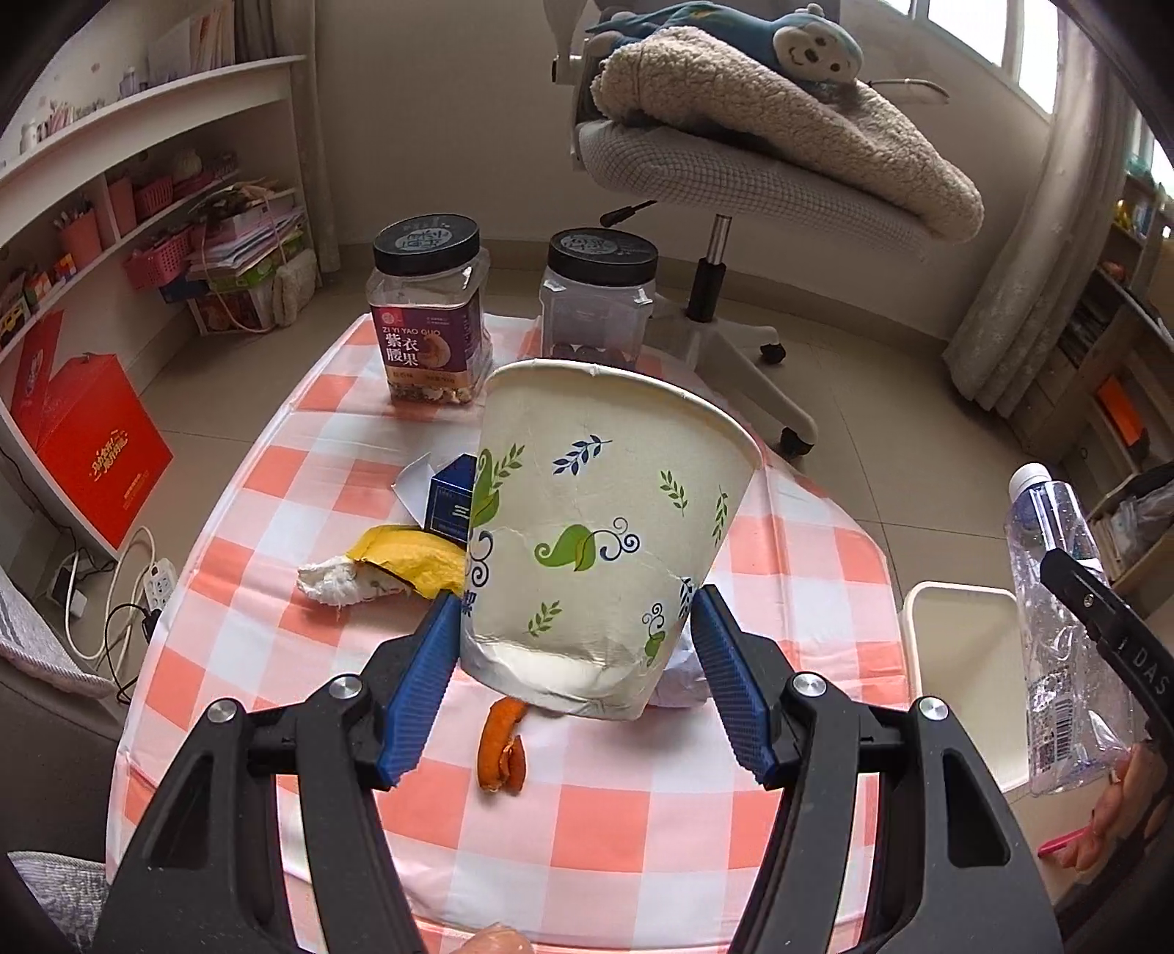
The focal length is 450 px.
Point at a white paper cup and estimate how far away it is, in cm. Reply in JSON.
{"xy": [598, 536], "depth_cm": 10.0}
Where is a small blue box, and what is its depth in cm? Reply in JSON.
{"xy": [451, 499], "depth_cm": 30.0}
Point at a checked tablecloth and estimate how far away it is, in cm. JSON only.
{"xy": [587, 822], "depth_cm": 21.8}
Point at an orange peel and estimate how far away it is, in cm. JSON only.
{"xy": [502, 745], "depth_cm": 23.2}
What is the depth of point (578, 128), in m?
0.523
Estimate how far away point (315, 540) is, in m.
0.324
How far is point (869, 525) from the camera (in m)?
0.715
